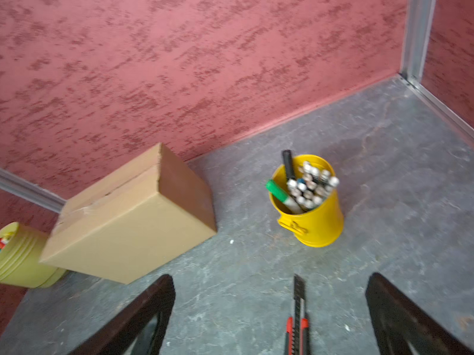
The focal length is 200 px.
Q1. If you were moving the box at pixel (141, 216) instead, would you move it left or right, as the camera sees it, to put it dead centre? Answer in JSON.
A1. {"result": "right"}

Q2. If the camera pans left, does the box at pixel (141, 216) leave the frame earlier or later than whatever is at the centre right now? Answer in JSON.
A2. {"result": "later"}

